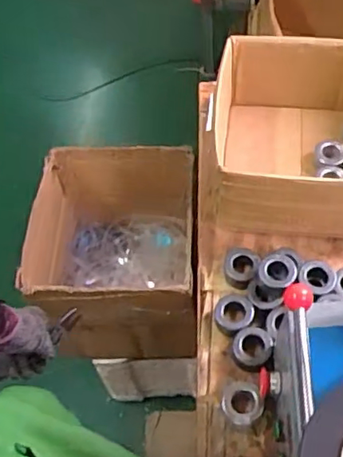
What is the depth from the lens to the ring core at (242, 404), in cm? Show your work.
Edges: (242, 382), (242, 427)
Actual size parallel to the image plane ≈ 6.7 cm
Size in pixels = 427 − 382 = 45 px
Focal length ≈ 570 px
Depth = focal length × actual size ÷ size in pixels = 570 × 6.7 ÷ 45 = 84.9 cm
